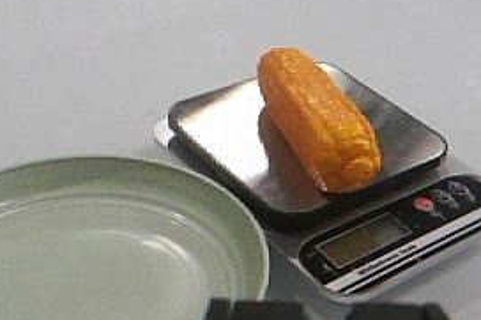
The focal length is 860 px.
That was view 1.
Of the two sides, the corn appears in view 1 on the right.
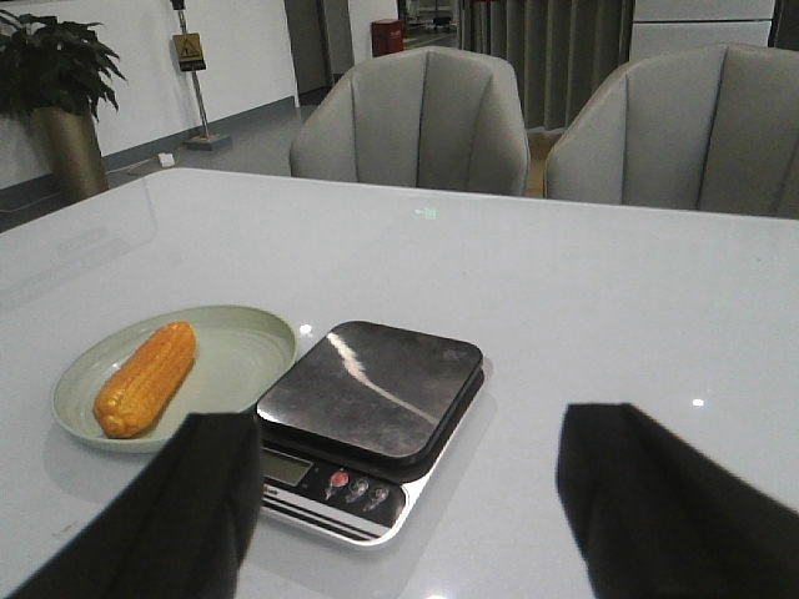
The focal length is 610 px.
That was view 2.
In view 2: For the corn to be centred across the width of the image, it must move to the right.
